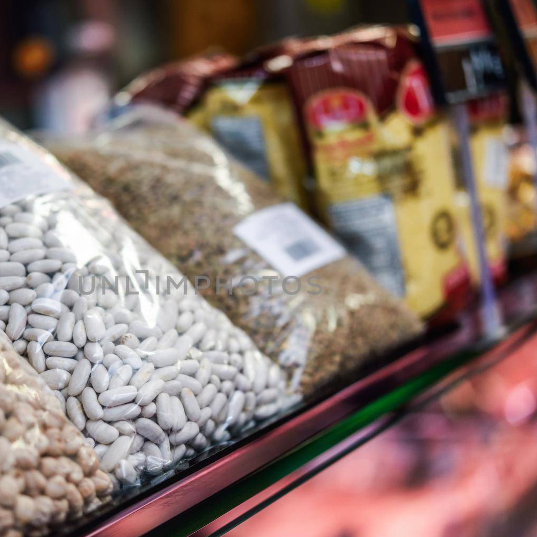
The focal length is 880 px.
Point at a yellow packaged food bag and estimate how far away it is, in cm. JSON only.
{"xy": [382, 163], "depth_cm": 50.7}
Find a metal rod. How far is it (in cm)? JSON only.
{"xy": [477, 227], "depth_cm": 50.1}
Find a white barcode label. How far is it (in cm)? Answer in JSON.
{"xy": [3, 175], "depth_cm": 39.7}
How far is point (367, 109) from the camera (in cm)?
49.9
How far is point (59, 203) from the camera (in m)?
0.40
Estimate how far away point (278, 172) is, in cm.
54.1
